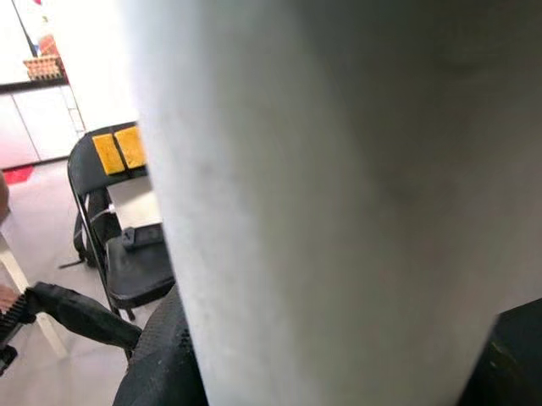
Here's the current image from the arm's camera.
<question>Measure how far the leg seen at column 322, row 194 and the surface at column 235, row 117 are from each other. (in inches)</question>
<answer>0.6 inches.</answer>
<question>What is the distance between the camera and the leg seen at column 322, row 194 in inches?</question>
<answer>1.8 inches.</answer>
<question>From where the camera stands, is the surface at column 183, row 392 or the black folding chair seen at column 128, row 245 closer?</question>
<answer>The surface at column 183, row 392.</answer>
